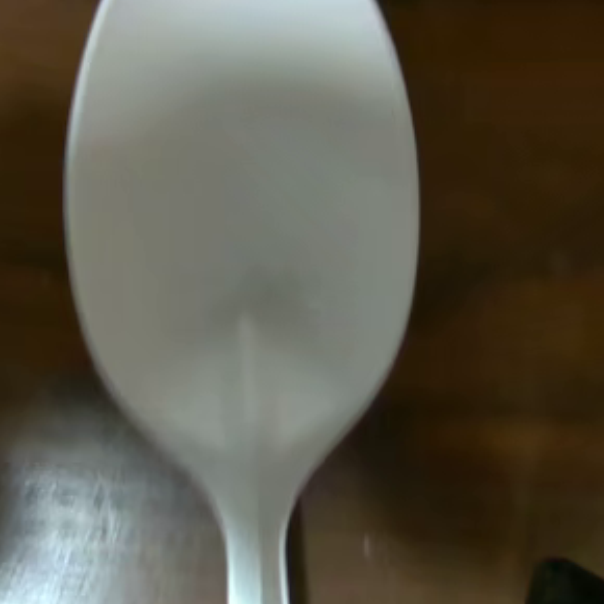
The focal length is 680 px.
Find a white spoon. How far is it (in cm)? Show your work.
Pixel: (246, 184)
Edge pixels: (101, 370), (386, 370)
Apparent size = 386 - 101 = 285 px
True size ~ 3.5 cm
Distance from the camera = focal length * true size / apparent size = 680 * 3.5 / 285 = 8.4 cm
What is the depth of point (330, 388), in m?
0.08
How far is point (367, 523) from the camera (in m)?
0.10
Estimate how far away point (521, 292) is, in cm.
8.6
